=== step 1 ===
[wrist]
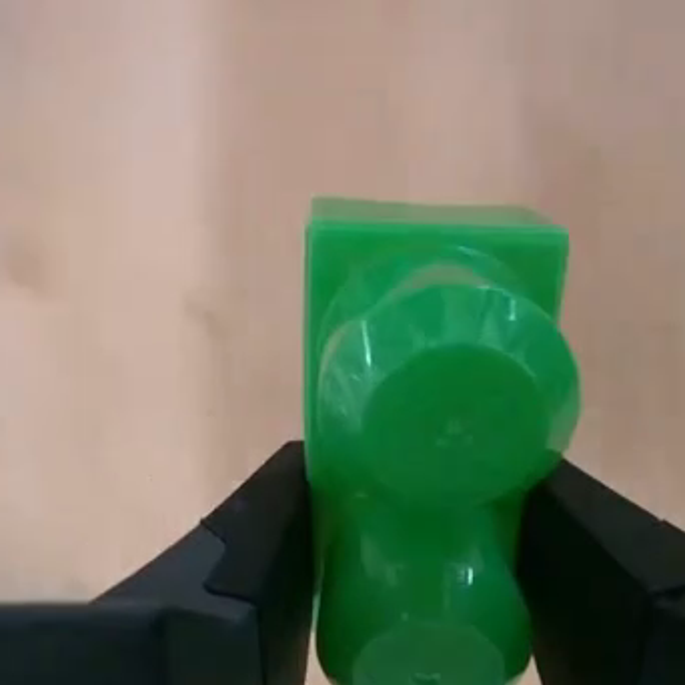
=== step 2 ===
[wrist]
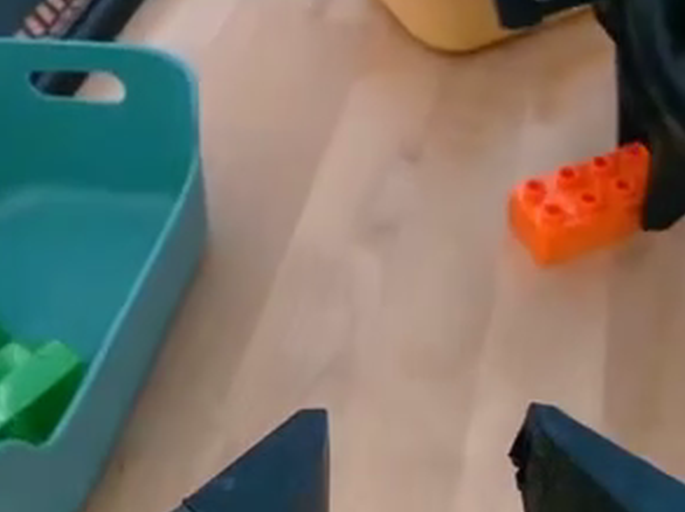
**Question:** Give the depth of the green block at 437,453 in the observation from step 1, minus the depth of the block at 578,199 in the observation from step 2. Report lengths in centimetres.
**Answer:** -23.7cm

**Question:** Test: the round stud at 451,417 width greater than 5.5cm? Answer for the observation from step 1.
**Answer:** no

